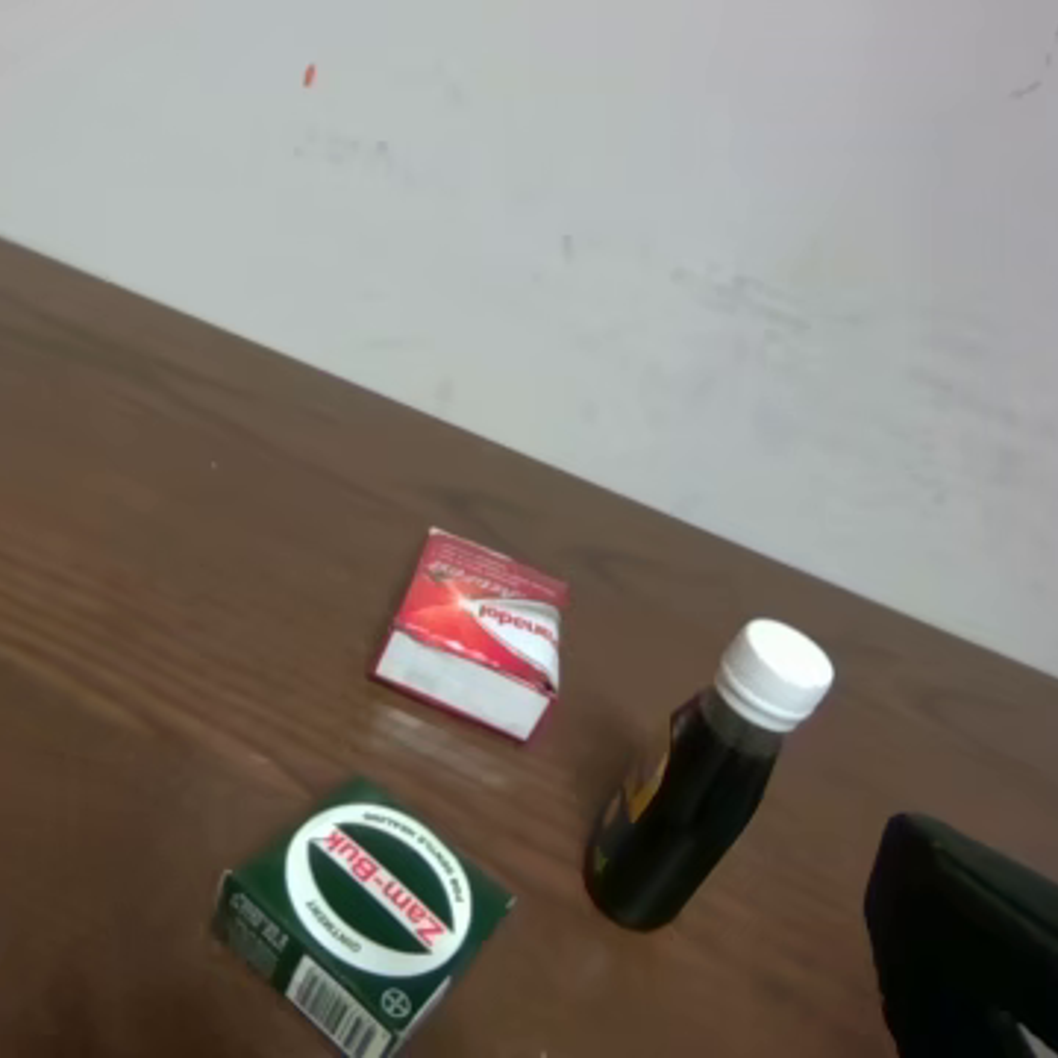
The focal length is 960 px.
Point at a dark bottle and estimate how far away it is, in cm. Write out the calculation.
Location: (677, 812)
Endpoints: (667, 747), (754, 811)
Size in the image = sqrt((754 - 667)^2 + (811 - 747)^2) = 108 px
Actual size: about 3.3 cm
Depth = focal length * actual size / size in the image = 960 * 3.3 / 108 = 29.3 cm
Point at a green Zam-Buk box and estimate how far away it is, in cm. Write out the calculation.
Location: (360, 912)
Endpoints: (285, 841), (444, 990)
Size in the image = sqrt((444 - 285)^2 + (990 - 841)^2) = 218 px
Actual size: about 5.8 cm
Depth = focal length * actual size / size in the image = 960 * 5.8 / 218 = 25.5 cm
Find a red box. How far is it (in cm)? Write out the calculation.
Location: (468, 650)
Endpoints: (403, 603), (556, 666)
Size in the image = sqrt((556 - 403)^2 + (666 - 603)^2) = 165 px
Actual size: about 6.4 cm
Depth = focal length * actual size / size in the image = 960 * 6.4 / 165 = 37.2 cm
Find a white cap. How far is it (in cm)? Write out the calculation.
Location: (777, 665)
Endpoints: (731, 644), (815, 707)
Size in the image = sqrt((815 - 731)^2 + (707 - 644)^2) = 105 px
Actual size: about 2.9 cm
Depth = focal length * actual size / size in the image = 960 * 2.9 / 105 = 26.5 cm
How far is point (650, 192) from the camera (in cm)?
51.9
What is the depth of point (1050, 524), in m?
0.557
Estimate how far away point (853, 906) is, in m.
0.367
